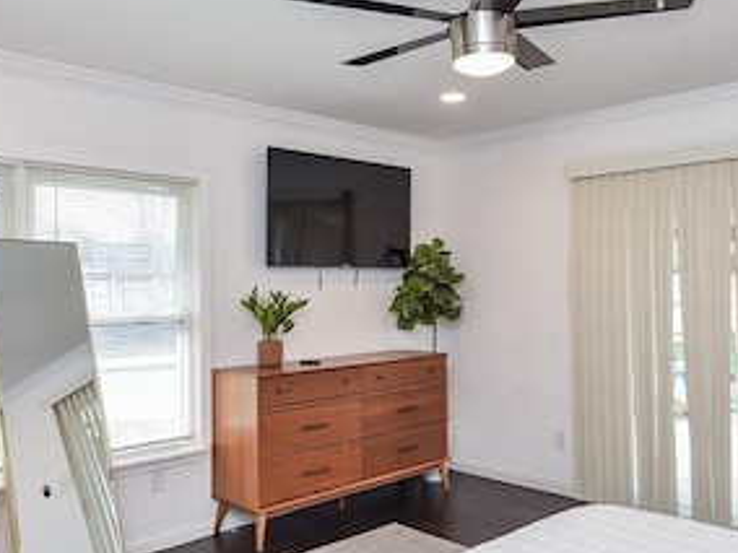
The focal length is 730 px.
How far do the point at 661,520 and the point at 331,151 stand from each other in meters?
3.19

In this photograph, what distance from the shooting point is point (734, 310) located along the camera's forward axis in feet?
12.9

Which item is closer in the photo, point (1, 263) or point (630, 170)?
point (1, 263)

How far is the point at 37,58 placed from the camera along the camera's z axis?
3591 millimetres

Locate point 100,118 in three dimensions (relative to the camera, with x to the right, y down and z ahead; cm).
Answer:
(-138, -83, 387)

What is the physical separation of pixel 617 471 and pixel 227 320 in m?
2.56

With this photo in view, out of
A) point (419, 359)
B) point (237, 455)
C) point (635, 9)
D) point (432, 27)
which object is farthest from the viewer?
point (419, 359)

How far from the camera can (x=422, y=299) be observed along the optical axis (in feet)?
17.1

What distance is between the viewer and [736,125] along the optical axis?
12.9 feet

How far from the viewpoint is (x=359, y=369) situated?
14.6 ft

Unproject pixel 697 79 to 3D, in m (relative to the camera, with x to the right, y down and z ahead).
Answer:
(1.79, -1.07, 3.79)

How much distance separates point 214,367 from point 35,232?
4.02ft

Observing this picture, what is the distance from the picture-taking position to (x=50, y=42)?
3354 millimetres

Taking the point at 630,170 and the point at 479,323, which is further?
the point at 479,323

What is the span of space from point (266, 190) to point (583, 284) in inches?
82.6

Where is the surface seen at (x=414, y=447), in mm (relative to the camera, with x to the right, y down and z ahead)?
(315, 1126, 4778)

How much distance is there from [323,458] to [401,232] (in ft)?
5.77

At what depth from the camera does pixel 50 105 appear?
12.2 feet

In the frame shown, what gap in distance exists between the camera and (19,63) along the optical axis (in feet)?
11.7

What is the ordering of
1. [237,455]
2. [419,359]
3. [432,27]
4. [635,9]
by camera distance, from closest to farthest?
1. [635,9]
2. [432,27]
3. [237,455]
4. [419,359]

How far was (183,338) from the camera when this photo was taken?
427cm

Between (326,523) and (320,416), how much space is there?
2.31 ft

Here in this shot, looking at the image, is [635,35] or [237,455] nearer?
[635,35]
